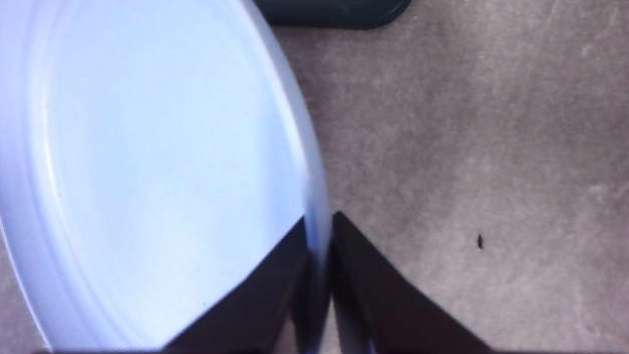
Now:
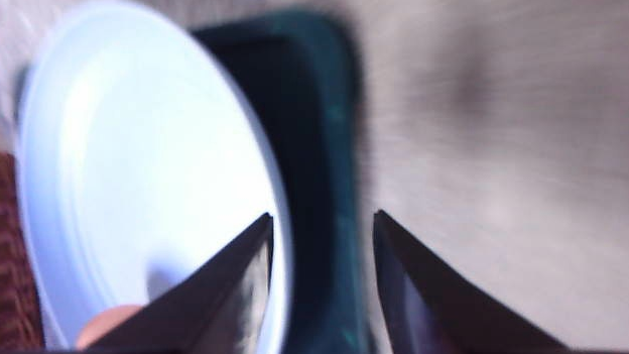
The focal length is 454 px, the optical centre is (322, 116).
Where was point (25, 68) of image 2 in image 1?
out of view
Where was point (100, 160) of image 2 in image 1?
out of view
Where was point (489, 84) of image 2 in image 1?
out of view
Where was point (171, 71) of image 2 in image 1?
out of view
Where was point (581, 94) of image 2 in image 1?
out of view
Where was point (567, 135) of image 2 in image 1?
out of view
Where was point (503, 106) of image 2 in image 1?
out of view
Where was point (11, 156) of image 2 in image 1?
out of view
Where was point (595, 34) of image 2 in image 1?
out of view
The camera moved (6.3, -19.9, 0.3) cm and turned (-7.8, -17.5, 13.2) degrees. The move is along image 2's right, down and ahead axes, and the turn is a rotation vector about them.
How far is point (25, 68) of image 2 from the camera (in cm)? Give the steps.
Match in image 1: out of view, so can't triangulate
Depth ≈ 32.0 cm
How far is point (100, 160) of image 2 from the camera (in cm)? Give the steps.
Match in image 1: out of view, so can't triangulate
Depth ≈ 25.6 cm
